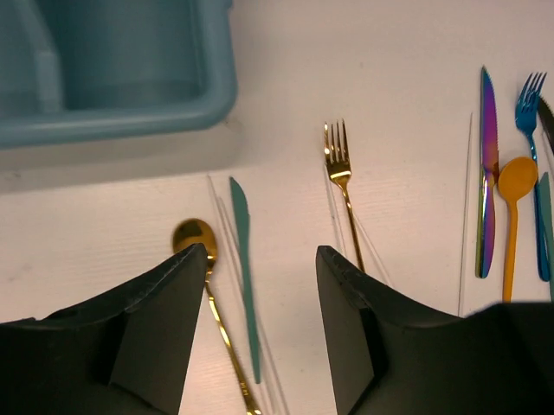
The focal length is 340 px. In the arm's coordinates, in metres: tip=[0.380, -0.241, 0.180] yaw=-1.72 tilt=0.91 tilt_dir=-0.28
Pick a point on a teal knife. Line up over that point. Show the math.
Teal knife: pixel (239, 198)
Where the gripper would land: (239, 234)
Offset right in the picture ~ -0.001 m
Offset up in the picture ~ 0.033 m
Picture right, in the arm's axes = (cos(yaw), sin(yaw)) = (cos(-1.72), sin(-1.72)) = (-0.149, -0.989)
Picture up, in the arm's axes = (-sin(yaw), cos(yaw)) = (0.989, -0.149)
Move = offset right * picture right + offset up * picture up = -0.001 * (-0.149, -0.989) + 0.033 * (0.989, -0.149) = (0.033, -0.004) m
Target = tip + move = (0.380, -0.241) + (0.033, -0.004) = (0.413, -0.245) m
Length of the move = sqrt(0.033**2 + (-0.004)**2) = 0.033 m
Already lined up (within 0.02 m)? 0.033 >= 0.02, so no
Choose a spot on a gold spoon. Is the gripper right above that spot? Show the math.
Gold spoon: pixel (193, 231)
Where the gripper would land: (239, 234)
Offset right in the picture ~ -0.042 m
Offset up in the picture ~ 0.003 m
Picture right, in the arm's axes = (cos(yaw), sin(yaw)) = (cos(-1.72), sin(-1.72)) = (-0.149, -0.989)
Picture up, in the arm's axes = (-sin(yaw), cos(yaw)) = (0.989, -0.149)
Move = offset right * picture right + offset up * picture up = -0.042 * (-0.149, -0.989) + 0.003 * (0.989, -0.149) = (0.009, 0.041) m
Target = tip + move = (0.380, -0.241) + (0.009, 0.041) = (0.389, -0.200) m
Length of the move = sqrt(0.009**2 + 0.041**2) = 0.042 m
Lined up (within 0.02 m)? 0.042 >= 0.02, so no
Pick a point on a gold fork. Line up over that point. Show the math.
Gold fork: pixel (338, 159)
Where the gripper would land: (239, 234)
Offset right in the picture ~ 0.092 m
Offset up in the picture ~ 0.072 m
Picture right, in the arm's axes = (cos(yaw), sin(yaw)) = (cos(-1.72), sin(-1.72)) = (-0.149, -0.989)
Picture up, in the arm's axes = (-sin(yaw), cos(yaw)) = (0.989, -0.149)
Move = offset right * picture right + offset up * picture up = 0.092 * (-0.149, -0.989) + 0.072 * (0.989, -0.149) = (0.057, -0.102) m
Target = tip + move = (0.380, -0.241) + (0.057, -0.102) = (0.437, -0.343) m
Length of the move = sqrt(0.057**2 + (-0.102)**2) = 0.117 m
Already lined up (within 0.02 m)? 0.117 >= 0.02, so no
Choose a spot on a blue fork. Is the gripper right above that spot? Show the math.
Blue fork: pixel (528, 103)
Where the gripper would land: (239, 234)
Offset right in the picture ~ 0.294 m
Offset up in the picture ~ 0.134 m
Picture right, in the arm's axes = (cos(yaw), sin(yaw)) = (cos(-1.72), sin(-1.72)) = (-0.149, -0.989)
Picture up, in the arm's axes = (-sin(yaw), cos(yaw)) = (0.989, -0.149)
Move = offset right * picture right + offset up * picture up = 0.294 * (-0.149, -0.989) + 0.134 * (0.989, -0.149) = (0.089, -0.311) m
Target = tip + move = (0.380, -0.241) + (0.089, -0.311) = (0.469, -0.552) m
Length of the move = sqrt(0.089**2 + (-0.311)**2) = 0.323 m
Lined up (within 0.02 m)? 0.323 >= 0.02, so no
